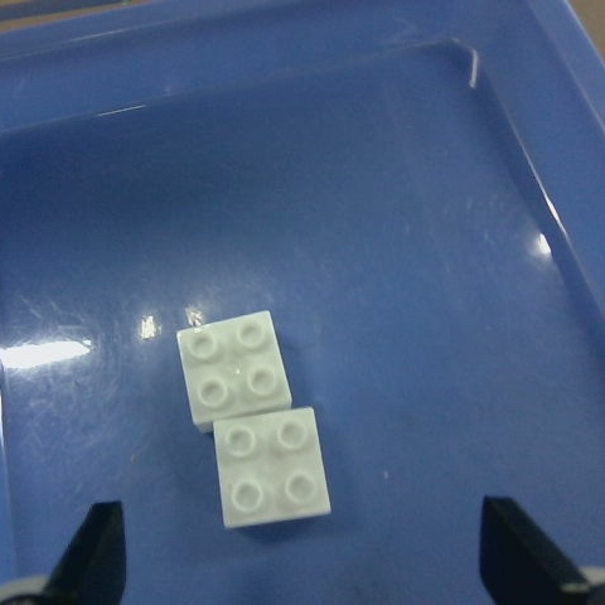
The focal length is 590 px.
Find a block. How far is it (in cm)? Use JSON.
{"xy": [271, 473], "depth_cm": 17.8}
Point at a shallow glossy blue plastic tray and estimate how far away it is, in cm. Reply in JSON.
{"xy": [420, 179], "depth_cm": 23.4}
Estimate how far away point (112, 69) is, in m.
0.24
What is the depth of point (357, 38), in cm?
25.5
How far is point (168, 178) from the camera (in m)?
0.24
